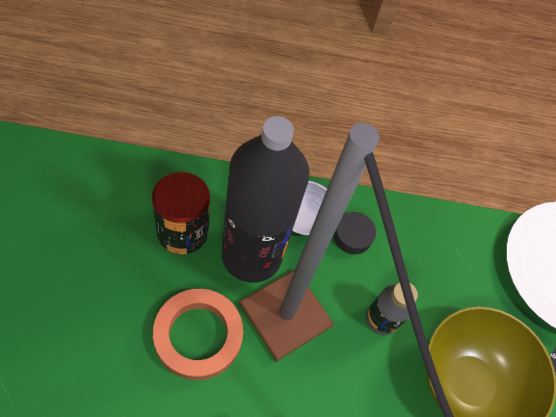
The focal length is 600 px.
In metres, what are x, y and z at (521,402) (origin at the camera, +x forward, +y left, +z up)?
(0.789, -0.319, -0.253)

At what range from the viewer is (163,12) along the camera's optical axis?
2.019 metres

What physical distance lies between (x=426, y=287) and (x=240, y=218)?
1.094 feet

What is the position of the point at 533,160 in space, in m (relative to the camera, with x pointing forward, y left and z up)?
(1.919, -0.807, 0.152)

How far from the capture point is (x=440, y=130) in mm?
1930

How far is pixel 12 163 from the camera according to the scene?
883 millimetres

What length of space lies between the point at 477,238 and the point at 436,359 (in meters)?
0.214

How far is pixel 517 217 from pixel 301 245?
0.350 m

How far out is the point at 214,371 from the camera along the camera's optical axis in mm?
757

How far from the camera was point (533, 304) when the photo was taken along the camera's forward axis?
85.7cm

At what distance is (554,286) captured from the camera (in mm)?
893

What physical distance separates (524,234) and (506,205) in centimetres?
96.7

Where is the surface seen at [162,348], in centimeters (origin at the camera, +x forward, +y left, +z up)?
(76.2, 14.7, -17.7)

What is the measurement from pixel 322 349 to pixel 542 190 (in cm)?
132.3

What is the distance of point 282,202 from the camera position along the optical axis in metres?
0.639

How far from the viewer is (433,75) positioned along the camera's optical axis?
80.00 inches

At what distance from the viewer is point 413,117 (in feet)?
6.365
